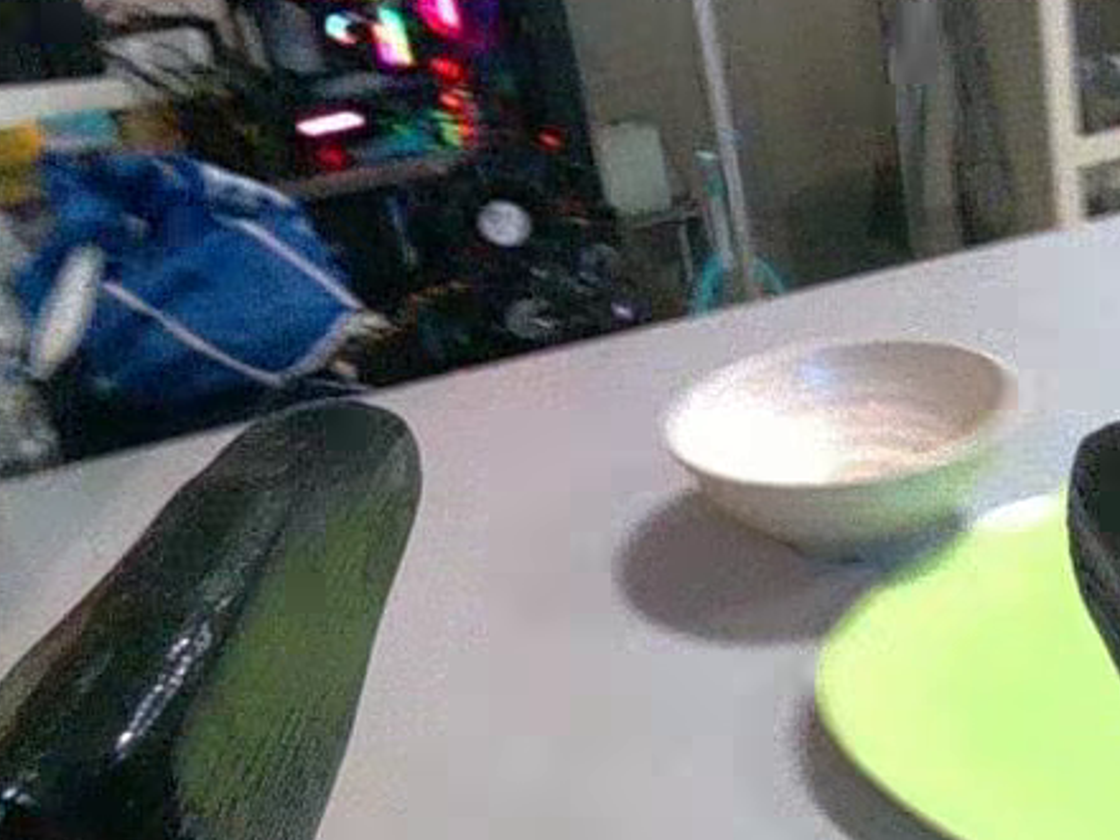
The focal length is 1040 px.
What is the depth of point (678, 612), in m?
0.424
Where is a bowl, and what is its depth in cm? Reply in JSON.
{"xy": [836, 446], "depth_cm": 49.7}
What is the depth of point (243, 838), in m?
0.067
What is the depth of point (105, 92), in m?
1.102
